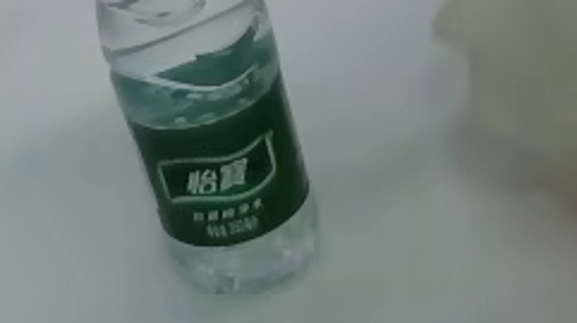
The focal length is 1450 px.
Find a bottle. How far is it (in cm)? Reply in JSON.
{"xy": [185, 32], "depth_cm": 48.7}
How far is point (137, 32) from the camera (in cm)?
48.9
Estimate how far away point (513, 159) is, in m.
0.582
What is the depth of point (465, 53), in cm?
55.5
